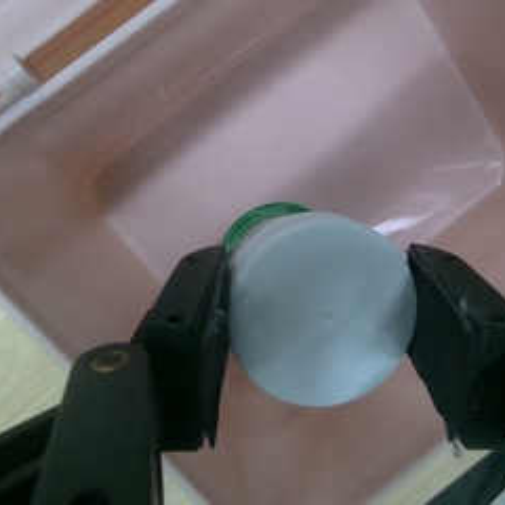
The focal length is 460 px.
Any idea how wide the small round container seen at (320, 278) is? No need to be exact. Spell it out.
four centimetres

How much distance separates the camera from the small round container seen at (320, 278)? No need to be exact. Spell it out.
nine centimetres

